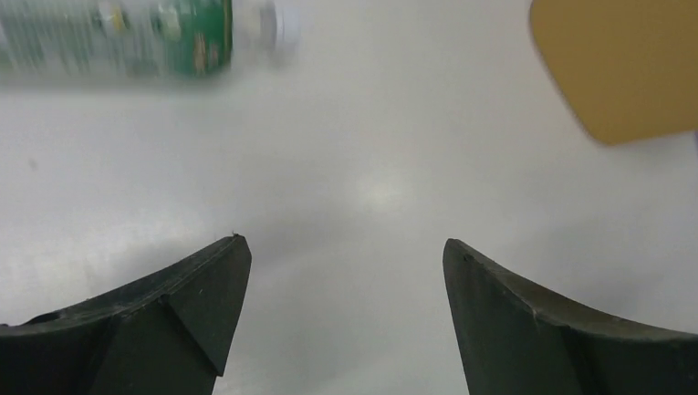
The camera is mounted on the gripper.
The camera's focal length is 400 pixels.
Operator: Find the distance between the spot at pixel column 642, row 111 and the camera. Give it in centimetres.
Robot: roughly 38.0 centimetres
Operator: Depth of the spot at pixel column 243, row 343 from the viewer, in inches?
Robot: roughly 10.0 inches
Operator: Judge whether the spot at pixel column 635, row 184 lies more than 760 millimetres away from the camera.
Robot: no
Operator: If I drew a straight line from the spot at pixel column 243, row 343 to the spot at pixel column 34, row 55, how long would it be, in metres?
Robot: roughly 0.207 metres
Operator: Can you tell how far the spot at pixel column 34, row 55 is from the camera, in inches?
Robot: roughly 8.9 inches
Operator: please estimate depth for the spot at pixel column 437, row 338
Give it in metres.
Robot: roughly 0.315 metres
